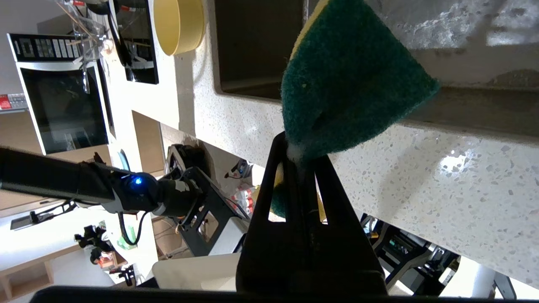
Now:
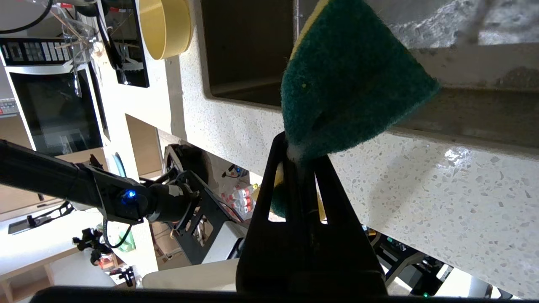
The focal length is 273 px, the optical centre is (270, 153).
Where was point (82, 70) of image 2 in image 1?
[90, 68]
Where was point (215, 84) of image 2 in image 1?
[226, 80]
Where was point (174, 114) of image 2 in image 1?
[183, 110]
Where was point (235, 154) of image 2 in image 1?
[244, 149]
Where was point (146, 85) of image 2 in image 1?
[156, 81]
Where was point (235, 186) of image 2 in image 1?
[237, 187]
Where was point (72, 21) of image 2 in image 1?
[82, 19]
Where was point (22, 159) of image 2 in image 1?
moved
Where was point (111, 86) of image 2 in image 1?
[119, 84]
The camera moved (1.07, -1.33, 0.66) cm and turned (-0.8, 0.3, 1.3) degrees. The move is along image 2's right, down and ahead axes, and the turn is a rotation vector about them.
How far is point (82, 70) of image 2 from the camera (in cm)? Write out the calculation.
Same point in image 1: (90, 68)
Lens distortion: small
Corrected for the turn = (90, 68) rotated by (0.8, -0.3, -1.3) degrees = (85, 68)
Disparity in x = 85 - 82 = 3 px, too small to triangulate
Depth by eye ≈ 112.8 cm
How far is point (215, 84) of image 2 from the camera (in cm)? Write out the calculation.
Same point in image 1: (226, 80)
Lens distortion: small
Corrected for the turn = (226, 80) rotated by (0.8, -0.3, -1.3) degrees = (223, 77)
Disparity in x = 223 - 215 = 8 px, too small to triangulate
Depth by eye ≈ 47.2 cm
